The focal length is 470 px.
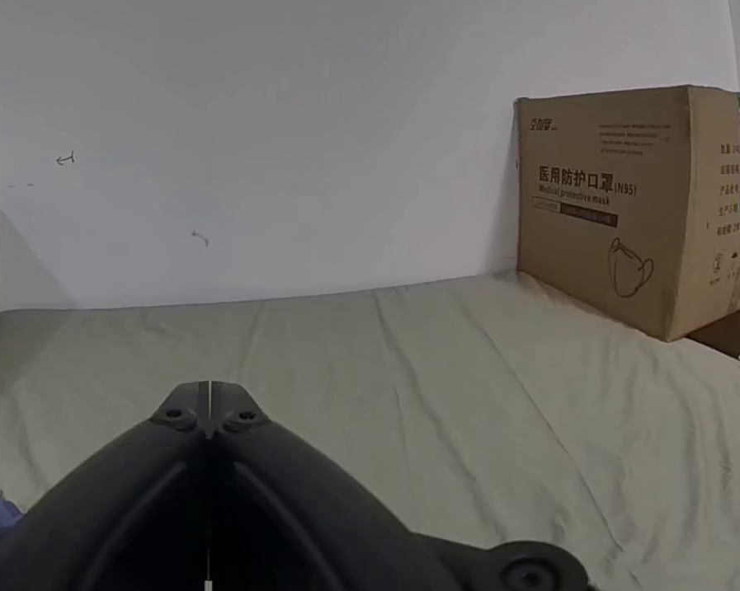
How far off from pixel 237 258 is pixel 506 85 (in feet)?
2.976

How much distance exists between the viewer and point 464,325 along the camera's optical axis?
3.419ft

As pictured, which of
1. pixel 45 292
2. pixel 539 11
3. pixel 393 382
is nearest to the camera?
pixel 393 382

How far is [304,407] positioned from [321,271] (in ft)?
1.881

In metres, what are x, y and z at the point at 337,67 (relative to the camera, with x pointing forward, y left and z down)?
(1.091, 0.061, -0.569)

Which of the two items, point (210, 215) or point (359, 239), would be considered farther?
point (359, 239)

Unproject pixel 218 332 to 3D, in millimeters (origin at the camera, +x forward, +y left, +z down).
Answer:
(977, 319, 86)

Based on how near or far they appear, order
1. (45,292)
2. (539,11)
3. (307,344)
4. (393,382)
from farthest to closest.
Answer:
(539,11)
(45,292)
(307,344)
(393,382)

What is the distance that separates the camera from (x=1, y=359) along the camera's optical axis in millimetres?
737

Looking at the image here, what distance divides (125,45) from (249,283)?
0.689 metres

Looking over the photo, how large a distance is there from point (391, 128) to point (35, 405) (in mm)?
1037

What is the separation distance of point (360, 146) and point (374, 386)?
0.654 meters

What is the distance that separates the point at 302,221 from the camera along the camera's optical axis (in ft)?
3.898

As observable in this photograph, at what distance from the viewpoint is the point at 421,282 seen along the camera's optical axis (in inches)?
53.71

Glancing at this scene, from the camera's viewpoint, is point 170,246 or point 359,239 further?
point 359,239

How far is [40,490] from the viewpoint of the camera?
45.6cm

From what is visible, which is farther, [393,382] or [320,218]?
[320,218]

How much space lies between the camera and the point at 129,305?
3.659 feet

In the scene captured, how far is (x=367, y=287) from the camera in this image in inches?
51.52

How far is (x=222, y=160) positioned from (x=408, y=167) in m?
0.497

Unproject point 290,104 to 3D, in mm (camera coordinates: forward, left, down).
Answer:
(1084, 183, -471)

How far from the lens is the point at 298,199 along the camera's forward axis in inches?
45.93

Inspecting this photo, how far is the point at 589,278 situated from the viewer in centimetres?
113.6
